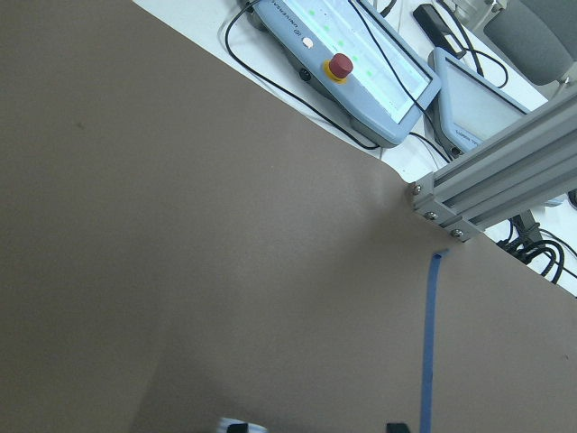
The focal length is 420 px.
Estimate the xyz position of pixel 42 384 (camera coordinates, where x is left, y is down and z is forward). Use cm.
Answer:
(10.6, 7.1, 18.0)

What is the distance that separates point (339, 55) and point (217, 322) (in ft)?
1.29

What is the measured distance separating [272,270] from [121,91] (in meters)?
0.15

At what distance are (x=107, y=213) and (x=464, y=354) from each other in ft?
0.92

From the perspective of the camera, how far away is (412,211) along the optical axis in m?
0.36

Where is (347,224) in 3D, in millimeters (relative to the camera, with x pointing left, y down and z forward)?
(-45, 4, 320)

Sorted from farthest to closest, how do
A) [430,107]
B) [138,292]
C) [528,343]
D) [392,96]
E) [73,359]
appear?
[430,107] > [392,96] > [528,343] > [138,292] > [73,359]

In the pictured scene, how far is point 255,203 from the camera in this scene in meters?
0.28

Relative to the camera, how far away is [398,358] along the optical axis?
29.1 cm

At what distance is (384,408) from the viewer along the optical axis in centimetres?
26.7

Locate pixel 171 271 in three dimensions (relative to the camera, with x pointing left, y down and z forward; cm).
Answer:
(6.5, 2.9, 23.2)

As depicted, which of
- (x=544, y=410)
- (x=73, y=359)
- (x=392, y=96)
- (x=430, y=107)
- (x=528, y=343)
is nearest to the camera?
(x=73, y=359)

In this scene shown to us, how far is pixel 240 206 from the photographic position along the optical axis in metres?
0.28

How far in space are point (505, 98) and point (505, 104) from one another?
0.01 metres

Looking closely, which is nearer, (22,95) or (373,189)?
(22,95)

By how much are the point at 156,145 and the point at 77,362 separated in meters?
0.13

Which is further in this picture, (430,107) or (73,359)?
(430,107)

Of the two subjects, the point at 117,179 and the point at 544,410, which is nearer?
the point at 117,179

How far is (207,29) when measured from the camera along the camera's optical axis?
0.49 metres

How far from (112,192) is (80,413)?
11.2 centimetres

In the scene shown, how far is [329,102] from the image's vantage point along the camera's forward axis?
0.55m

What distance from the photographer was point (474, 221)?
0.36 meters

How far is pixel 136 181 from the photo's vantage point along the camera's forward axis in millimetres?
243
